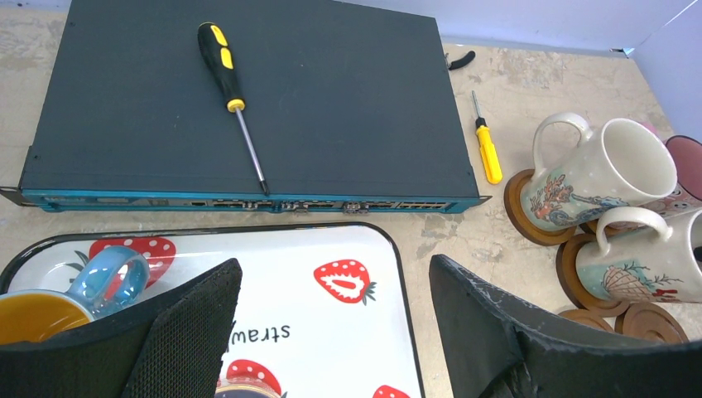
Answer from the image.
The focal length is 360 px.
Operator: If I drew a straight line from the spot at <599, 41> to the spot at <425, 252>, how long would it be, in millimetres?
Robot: roughly 617 mm
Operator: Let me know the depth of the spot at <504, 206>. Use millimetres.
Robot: roughly 475 mm
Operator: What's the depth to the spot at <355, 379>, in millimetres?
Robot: roughly 342 mm
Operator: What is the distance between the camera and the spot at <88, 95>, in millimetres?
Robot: roughly 336 mm
